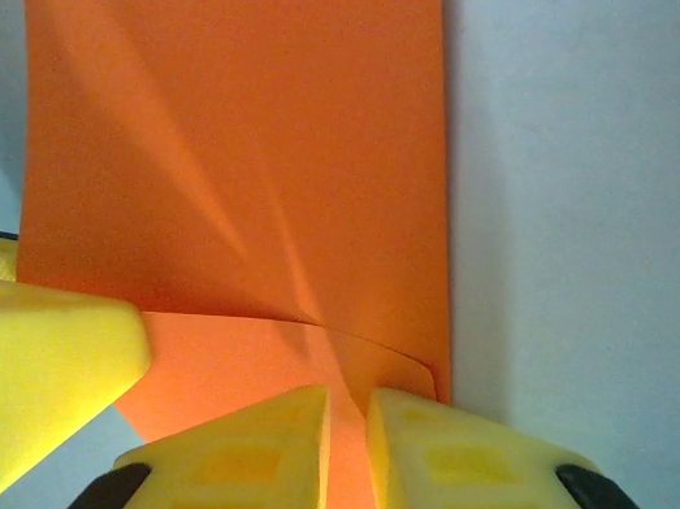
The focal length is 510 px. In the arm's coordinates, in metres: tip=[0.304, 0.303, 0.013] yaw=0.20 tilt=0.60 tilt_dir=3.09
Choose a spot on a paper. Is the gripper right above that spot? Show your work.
Paper: at (235, 111)
Spot straight below the gripper: (358, 408)
Offset right in the picture ~ -0.025 m
Offset up in the picture ~ 0.052 m
Picture right, in the arm's axes = (cos(yaw), sin(yaw)) = (cos(0.20), sin(0.20)) = (0.980, 0.199)
Picture up, in the arm's axes = (-sin(yaw), cos(yaw)) = (-0.199, 0.980)
Move = offset right * picture right + offset up * picture up = -0.025 * (0.980, 0.199) + 0.052 * (-0.199, 0.980) = (-0.035, 0.046) m
New position = tip + move = (0.304, 0.303) + (-0.035, 0.046) = (0.269, 0.349) m
Distance to move = sqrt((-0.035)**2 + 0.046**2) = 0.058 m
Lined up (within 0.02 m)? 0.058 >= 0.02, so no
